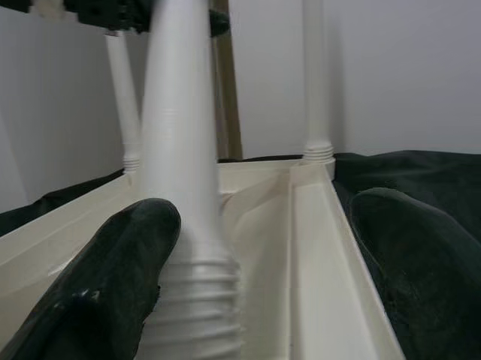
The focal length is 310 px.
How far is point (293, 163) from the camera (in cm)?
48.1
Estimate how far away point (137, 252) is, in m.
0.070
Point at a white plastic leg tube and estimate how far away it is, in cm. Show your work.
Position in the image: (124, 89)
Opposite edges: (117, 103), (136, 100)
Span in pixels = sqrt((136 - 117)^2 + (103 - 100)^2) = 19 px
True span: about 3.4 cm
Depth = focal length * true span / span in pixels = 310 * 3.4 / 19 = 55.5 cm
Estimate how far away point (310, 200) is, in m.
0.383
